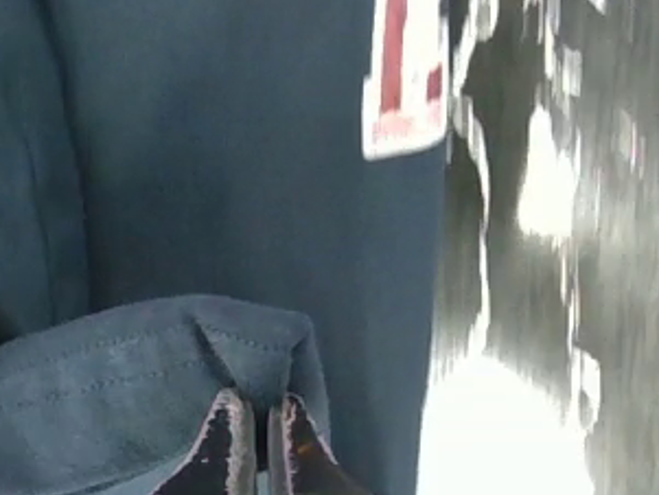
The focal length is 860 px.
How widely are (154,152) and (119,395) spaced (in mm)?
111

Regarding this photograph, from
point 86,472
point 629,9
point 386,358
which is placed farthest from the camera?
point 386,358

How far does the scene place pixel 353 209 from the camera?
242 mm

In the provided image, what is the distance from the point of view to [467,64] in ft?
0.79

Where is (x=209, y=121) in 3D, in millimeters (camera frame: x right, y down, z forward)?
(-34, -35, 242)

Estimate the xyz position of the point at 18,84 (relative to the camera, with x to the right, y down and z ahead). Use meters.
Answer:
(-0.088, -0.046, 0.239)

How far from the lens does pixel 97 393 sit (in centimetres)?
15.1

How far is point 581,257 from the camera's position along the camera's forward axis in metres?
0.25

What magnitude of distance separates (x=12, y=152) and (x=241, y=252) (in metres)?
0.07

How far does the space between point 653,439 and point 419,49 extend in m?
0.13

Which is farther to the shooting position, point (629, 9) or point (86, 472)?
point (629, 9)

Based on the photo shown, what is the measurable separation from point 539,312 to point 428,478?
0.211 ft

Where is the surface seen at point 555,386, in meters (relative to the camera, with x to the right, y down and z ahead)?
(0.067, 0.042, 0.257)

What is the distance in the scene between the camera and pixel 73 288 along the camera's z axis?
0.805 ft

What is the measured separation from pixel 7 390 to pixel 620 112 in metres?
0.17

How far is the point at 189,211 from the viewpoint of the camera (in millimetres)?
248

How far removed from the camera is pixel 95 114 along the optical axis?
0.25m

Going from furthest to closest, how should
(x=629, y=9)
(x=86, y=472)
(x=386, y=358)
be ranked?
(x=386, y=358) → (x=629, y=9) → (x=86, y=472)

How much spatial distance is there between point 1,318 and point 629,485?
7.46 inches

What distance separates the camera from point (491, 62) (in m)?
0.24

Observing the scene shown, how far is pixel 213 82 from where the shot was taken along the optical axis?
0.787 ft
